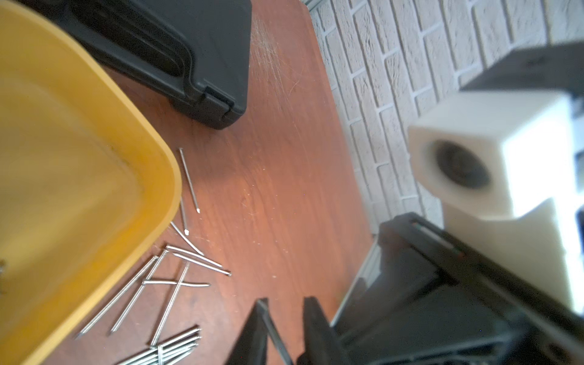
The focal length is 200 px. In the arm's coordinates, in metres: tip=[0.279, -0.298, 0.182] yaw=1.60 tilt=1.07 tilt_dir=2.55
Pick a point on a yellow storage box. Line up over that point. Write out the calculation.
Yellow storage box: pixel (90, 175)
Spot straight below the gripper: (164, 281)
Gap right in the picture ~ -0.075 m
Gap up in the picture ~ 0.083 m
Picture right, in the arm's axes = (cos(yaw), sin(yaw)) = (cos(1.60), sin(1.60)) = (-0.029, 1.000)
Picture up, in the arm's axes = (-sin(yaw), cos(yaw)) = (-1.000, -0.029)
Move = gap right * picture right + gap up * picture up = -0.075 * (-0.029, 1.000) + 0.083 * (-1.000, -0.029) = (-0.081, -0.077) m
Goal = tip + move = (0.279, -0.298) + (-0.081, -0.077) = (0.198, -0.375) m
Length of the move = sqrt((-0.081)**2 + (-0.077)**2) = 0.112 m
Lined up before moving (within 0.02 m)? 0.112 >= 0.02, so no
